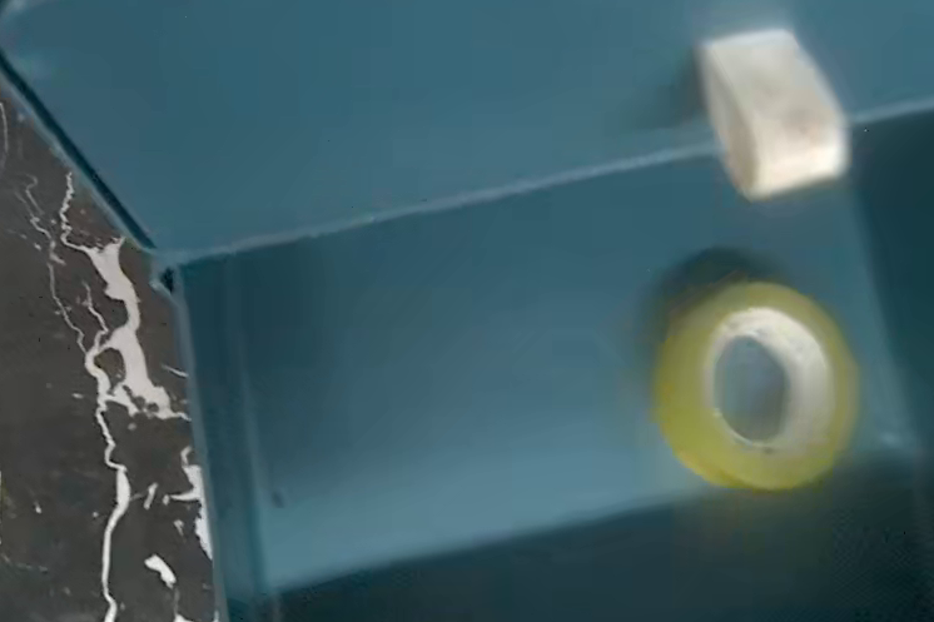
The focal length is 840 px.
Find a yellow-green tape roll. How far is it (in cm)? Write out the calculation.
Location: (751, 312)
Edge pixels: (750, 488), (763, 282)
Size in the image = sqrt((763 - 750)**2 + (488 - 282)**2) = 206 px
Physical size ~ 5.1 cm
Depth = focal length * physical size / size in the image = 840 * 5.1 / 206 = 20.8 cm
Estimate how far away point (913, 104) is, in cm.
16.1
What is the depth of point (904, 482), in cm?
23.5
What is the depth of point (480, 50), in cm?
10.8
